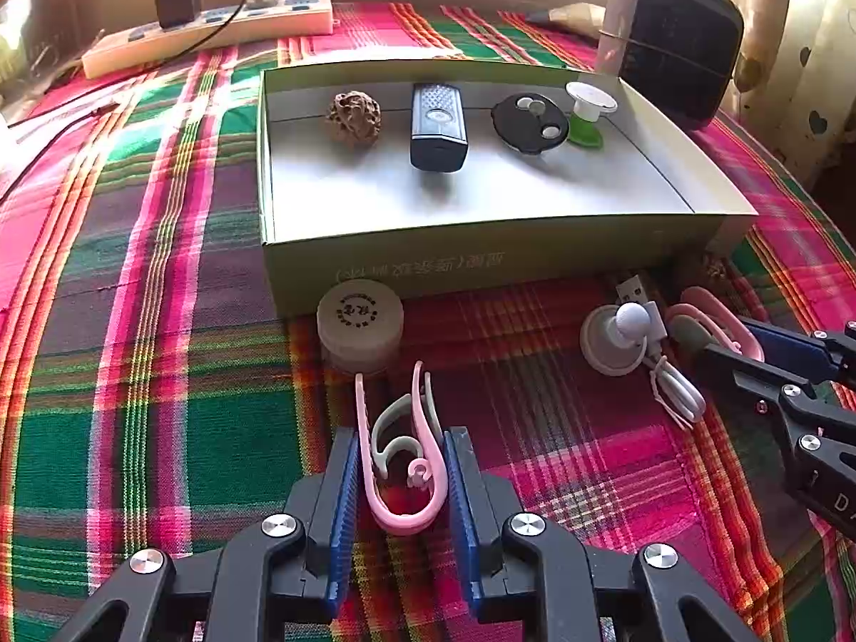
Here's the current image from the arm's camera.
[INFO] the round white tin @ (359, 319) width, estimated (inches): 1.0
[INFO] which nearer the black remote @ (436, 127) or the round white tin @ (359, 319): round white tin
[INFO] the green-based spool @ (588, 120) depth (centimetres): 23.2
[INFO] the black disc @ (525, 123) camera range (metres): 0.220
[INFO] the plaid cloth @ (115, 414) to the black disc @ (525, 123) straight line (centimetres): 24.1
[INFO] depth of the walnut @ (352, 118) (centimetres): 19.7
